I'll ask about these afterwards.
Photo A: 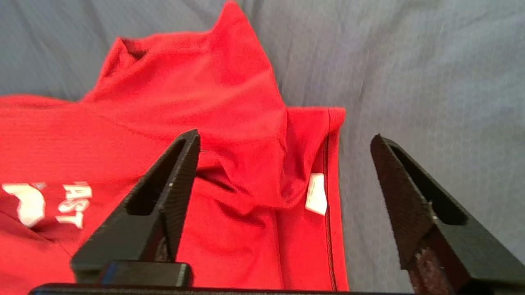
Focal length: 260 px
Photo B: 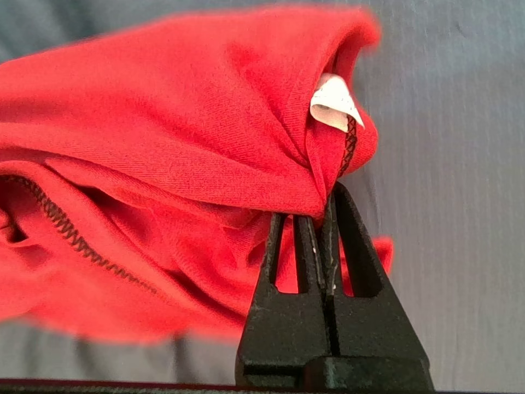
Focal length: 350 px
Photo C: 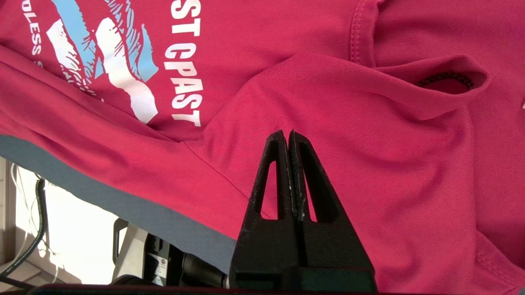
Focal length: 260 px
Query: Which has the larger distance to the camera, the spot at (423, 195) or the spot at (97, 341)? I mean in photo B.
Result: Of the pair the spot at (423, 195) and the spot at (97, 341), the one farther out is the spot at (97, 341).
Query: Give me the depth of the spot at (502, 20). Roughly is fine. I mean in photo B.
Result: The distance from the camera to the spot at (502, 20) comes out to 0.18 meters.
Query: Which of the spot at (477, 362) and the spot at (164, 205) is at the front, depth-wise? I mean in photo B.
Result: For the spot at (477, 362) versus the spot at (164, 205), closer to the camera is the spot at (164, 205).
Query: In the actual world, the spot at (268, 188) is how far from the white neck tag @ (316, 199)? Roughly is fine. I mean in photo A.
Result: Between the spot at (268, 188) and the white neck tag @ (316, 199), the distance is 0.04 meters.
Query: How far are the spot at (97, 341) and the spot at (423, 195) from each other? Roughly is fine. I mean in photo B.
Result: The actual distance between the spot at (97, 341) and the spot at (423, 195) is close to 0.23 meters.
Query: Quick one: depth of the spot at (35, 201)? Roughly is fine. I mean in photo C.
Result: In camera coordinates, the spot at (35, 201) has a depth of 1.43 meters.
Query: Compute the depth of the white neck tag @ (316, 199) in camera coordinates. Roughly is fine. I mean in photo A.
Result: The scene depth at the white neck tag @ (316, 199) is 0.20 meters.
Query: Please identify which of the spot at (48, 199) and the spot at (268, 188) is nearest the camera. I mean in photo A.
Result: Weighing the spot at (48, 199) against the spot at (268, 188) for camera distance, the nearer is the spot at (268, 188).
